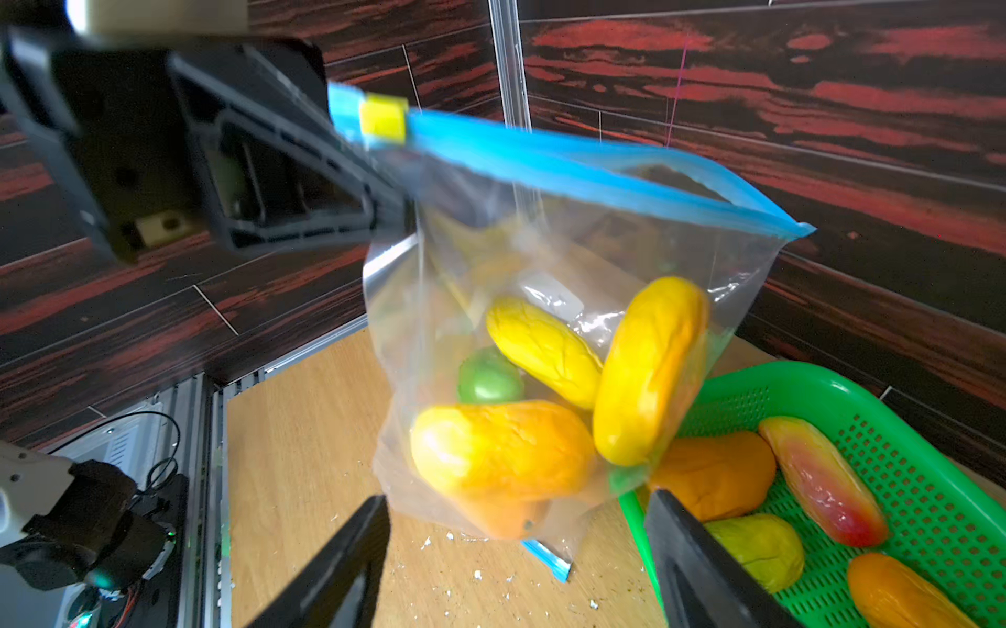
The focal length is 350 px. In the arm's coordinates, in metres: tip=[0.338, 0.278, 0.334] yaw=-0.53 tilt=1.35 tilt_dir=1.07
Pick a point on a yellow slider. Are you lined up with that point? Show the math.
Yellow slider: at (383, 121)
Where the gripper would land, going straight down: below the picture
Offset right in the picture ≈ -0.032 m
Offset up in the picture ≈ 0.083 m
Picture right, in the arm's axes = (cos(yaw), sin(yaw)) = (cos(-0.53), sin(-0.53)) = (0.863, -0.506)
Picture up, in the arm's axes = (-sin(yaw), cos(yaw)) = (0.506, 0.863)
Move = offset right × picture right + offset up × picture up = -0.032 × (0.863, -0.506) + 0.083 × (0.506, 0.863) = (0.014, 0.088) m
New position = tip + move = (0.338, 0.278) + (0.014, 0.088) = (0.352, 0.366) m
Distance to move = √(0.014² + 0.088²) = 0.089 m
Lined up (within 0.02 m)? 0.089 ≥ 0.02, so no
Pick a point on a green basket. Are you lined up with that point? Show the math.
Green basket: at (816, 374)
Where the gripper would land, going straight down: below the picture
Offset right in the picture ≈ 0.283 m
Offset up in the picture ≈ 0.197 m
Picture right, in the arm's axes = (cos(yaw), sin(yaw)) = (cos(-0.53), sin(-0.53)) = (0.863, -0.506)
Picture up, in the arm's axes = (-sin(yaw), cos(yaw)) = (0.506, 0.863)
Move = offset right × picture right + offset up × picture up = 0.283 × (0.863, -0.506) + 0.197 × (0.506, 0.863) = (0.344, 0.027) m
New position = tip + move = (0.338, 0.278) + (0.344, 0.027) = (0.682, 0.305) m
Distance to move = √(0.344² + 0.027²) = 0.345 m
Lined up (within 0.02 m)? 0.345 ≥ 0.02, so no
